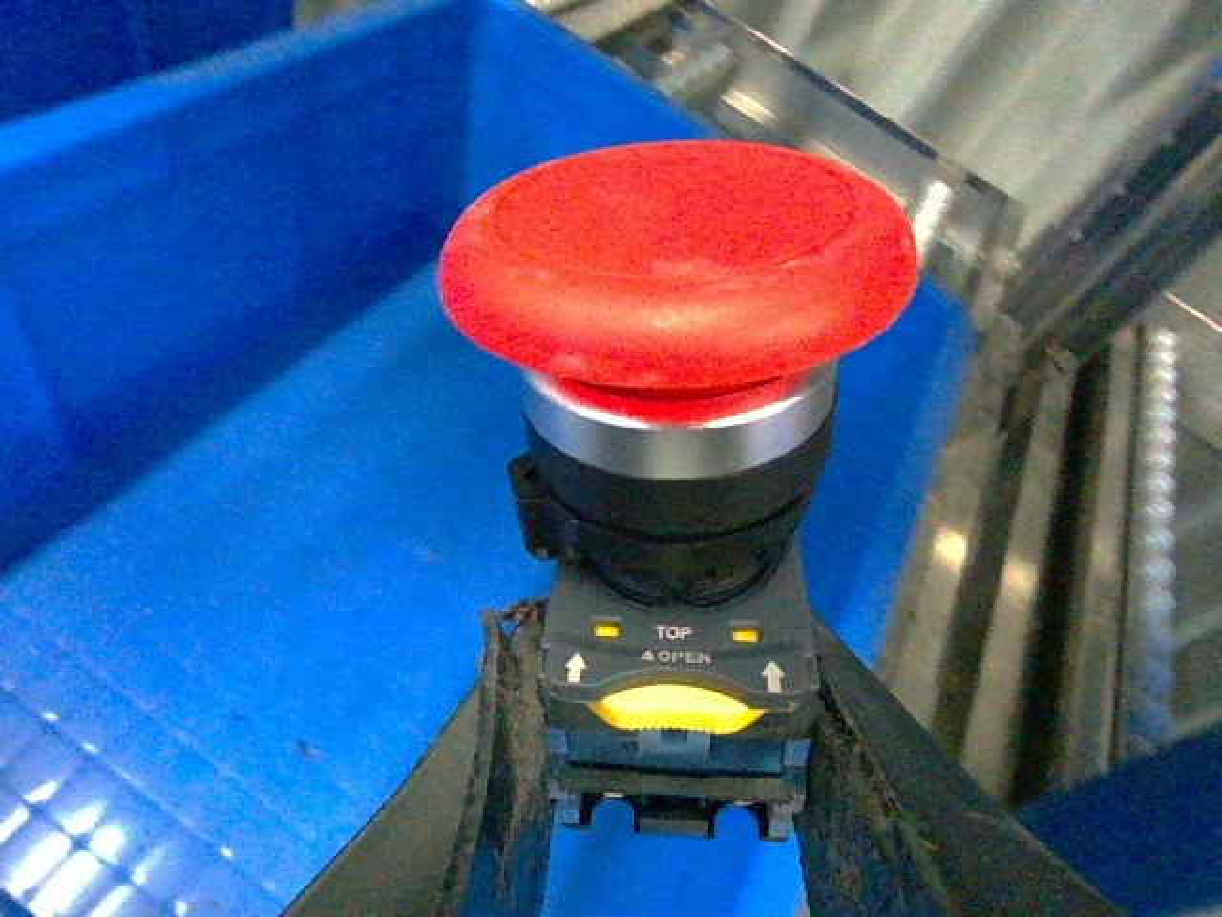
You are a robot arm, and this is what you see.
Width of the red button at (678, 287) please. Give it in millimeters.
43 mm.

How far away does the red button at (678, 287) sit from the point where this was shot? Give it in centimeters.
6.2 cm.

